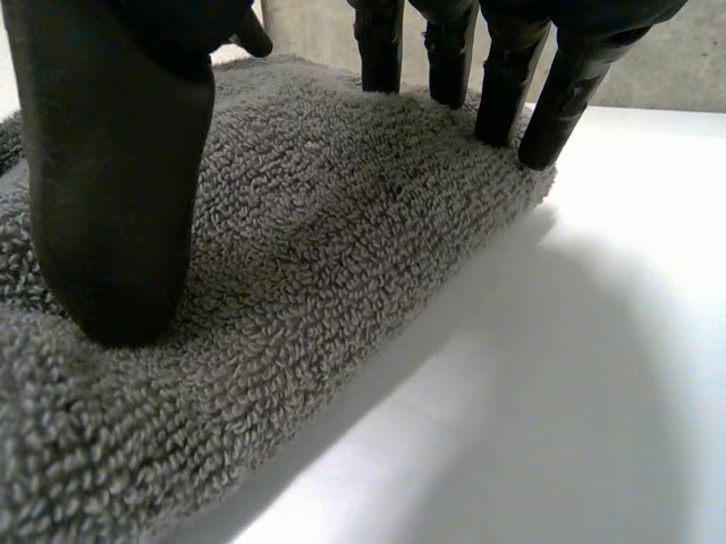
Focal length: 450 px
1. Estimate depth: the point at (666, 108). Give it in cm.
49.2
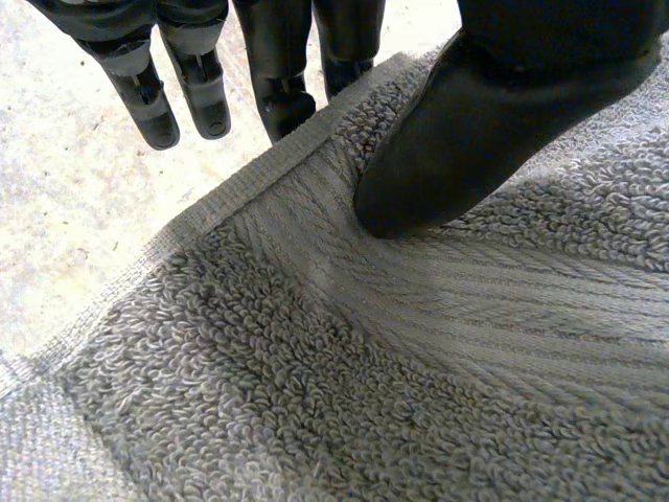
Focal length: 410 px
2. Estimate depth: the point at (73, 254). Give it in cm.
44.5
